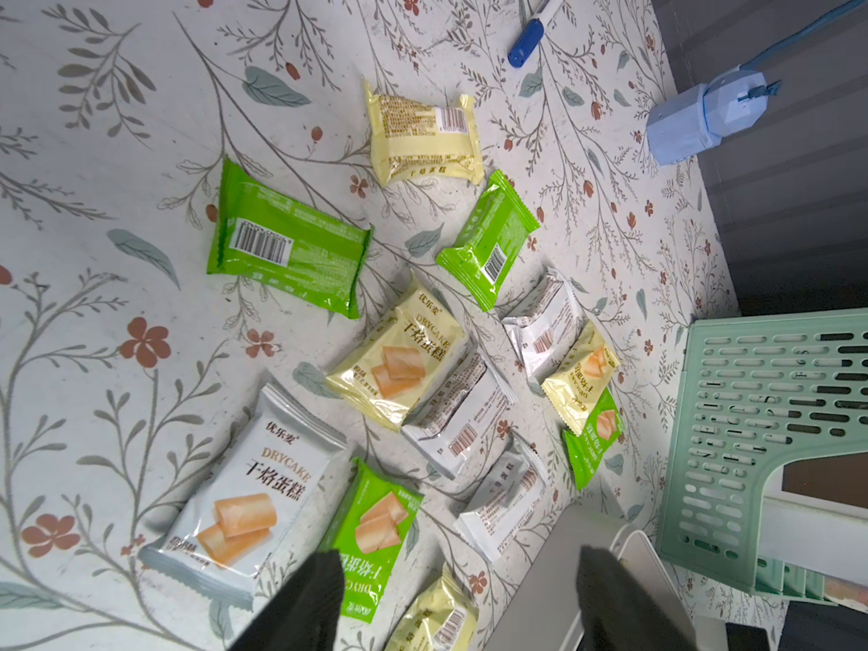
the white packet seen at [236, 519] or the bright green cookie packet seen at [589, 446] nearest fingertips: the white packet
